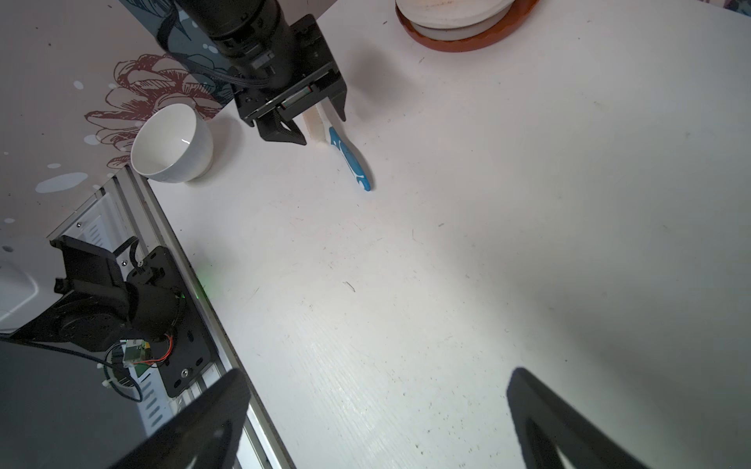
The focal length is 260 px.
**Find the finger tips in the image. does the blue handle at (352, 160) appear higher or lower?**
higher

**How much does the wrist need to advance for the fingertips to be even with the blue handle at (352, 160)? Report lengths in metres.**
0.295

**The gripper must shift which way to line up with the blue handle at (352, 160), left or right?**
left

